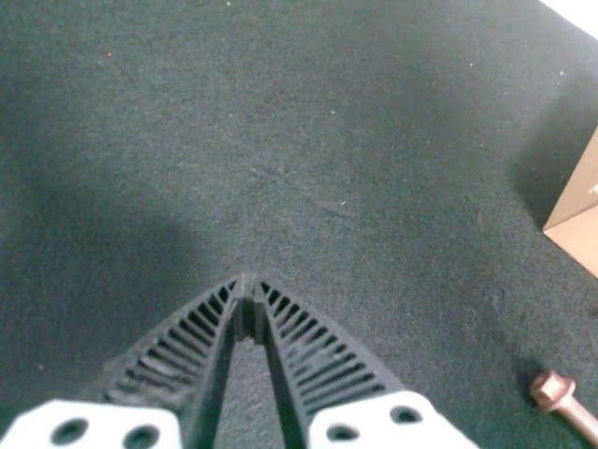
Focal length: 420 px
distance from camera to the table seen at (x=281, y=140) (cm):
21.6
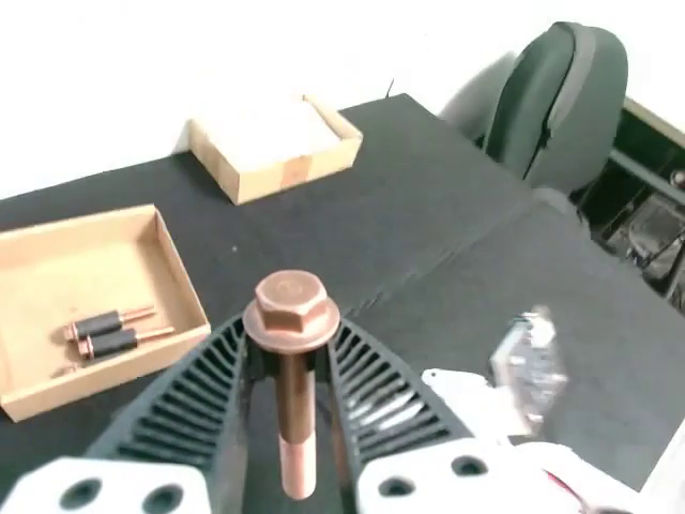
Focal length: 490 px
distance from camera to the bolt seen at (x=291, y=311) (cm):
11.2
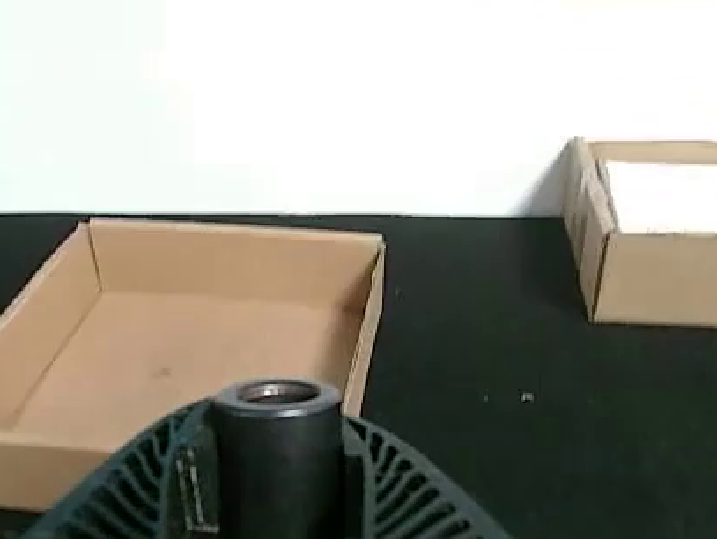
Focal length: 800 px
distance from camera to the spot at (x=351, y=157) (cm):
46.5
